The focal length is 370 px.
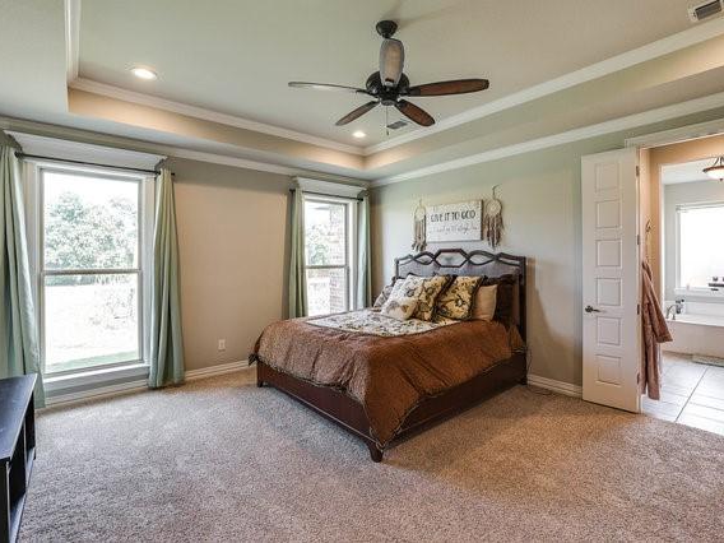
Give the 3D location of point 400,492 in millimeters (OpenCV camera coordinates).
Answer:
(227, 1270, 2103)

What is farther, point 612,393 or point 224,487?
point 612,393

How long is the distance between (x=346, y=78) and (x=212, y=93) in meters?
1.24

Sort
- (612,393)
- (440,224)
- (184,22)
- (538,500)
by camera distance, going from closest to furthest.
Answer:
(538,500)
(184,22)
(612,393)
(440,224)

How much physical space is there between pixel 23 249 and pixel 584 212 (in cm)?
490

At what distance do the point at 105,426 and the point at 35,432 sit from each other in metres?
0.44

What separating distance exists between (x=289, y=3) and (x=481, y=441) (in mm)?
3115

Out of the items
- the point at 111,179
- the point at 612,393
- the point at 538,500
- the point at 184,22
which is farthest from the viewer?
the point at 111,179

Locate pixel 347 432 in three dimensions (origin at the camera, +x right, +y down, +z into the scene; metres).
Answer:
(-0.11, 1.25, 2.86)

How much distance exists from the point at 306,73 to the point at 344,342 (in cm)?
216

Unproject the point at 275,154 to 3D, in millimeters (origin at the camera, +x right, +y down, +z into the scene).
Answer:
(-970, -1330, 4238)

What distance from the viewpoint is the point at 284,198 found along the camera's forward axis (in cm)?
482

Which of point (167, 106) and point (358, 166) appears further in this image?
point (358, 166)

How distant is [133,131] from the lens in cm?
353

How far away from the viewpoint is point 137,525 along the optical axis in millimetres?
1915

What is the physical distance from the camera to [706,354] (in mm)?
4605

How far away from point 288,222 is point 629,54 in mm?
3777

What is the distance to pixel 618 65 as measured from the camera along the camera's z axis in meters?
2.59

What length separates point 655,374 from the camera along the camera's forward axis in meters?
3.14

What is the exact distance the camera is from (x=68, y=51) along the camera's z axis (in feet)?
8.31

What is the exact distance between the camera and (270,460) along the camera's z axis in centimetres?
249

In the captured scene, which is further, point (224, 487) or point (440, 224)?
point (440, 224)

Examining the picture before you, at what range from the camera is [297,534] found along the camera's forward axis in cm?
181
